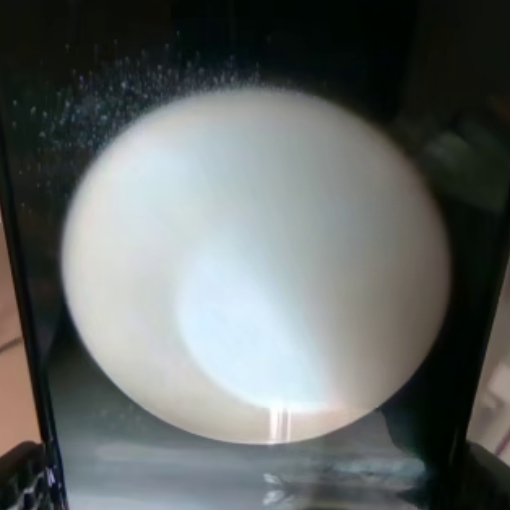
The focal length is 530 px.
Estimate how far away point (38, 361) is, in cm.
8.4
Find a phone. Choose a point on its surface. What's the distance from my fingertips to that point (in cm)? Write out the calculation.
Where the fingertips would meet: at (246, 471), depth ≈ 9.5 cm
Phone: at (249, 285), depth ≈ 7.7 cm
Ahead = object depth − fingertip depth = 7.7 − 9.5 = -1.8 cm
Right of the fingertips ≈ 0.1 cm
Down from the fingertips ≈ -3.4 cm
Distance = √(ahead² + right² + down²) = √((-1.8)² + 0.1² + (-3.4)²) = 3.8 cm
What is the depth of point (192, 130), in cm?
6.9
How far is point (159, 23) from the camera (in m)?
0.065
